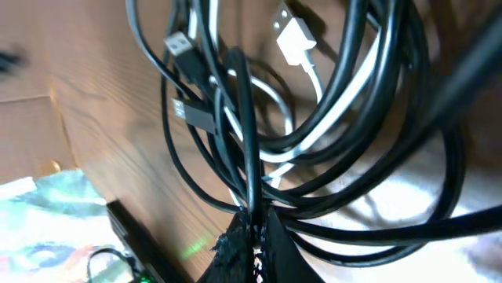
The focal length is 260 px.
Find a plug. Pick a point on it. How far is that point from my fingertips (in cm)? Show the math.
Where the fingertips would meet: pixel (248, 234), depth ~ 9.5 cm
Plug: pixel (296, 42), depth ~ 10.9 cm
Ahead = object depth - fingertip depth = 10.9 - 9.5 = 1.4 cm
Right of the fingertips ~ 2.1 cm
Down from the fingertips ~ -7.7 cm
Total distance = sqrt(ahead**2 + right**2 + down**2) = sqrt(1.4**2 + 2.1**2 + (-7.7)**2) = 8.1 cm
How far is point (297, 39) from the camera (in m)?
0.109
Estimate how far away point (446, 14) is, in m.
0.076
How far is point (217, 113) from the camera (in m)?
0.130
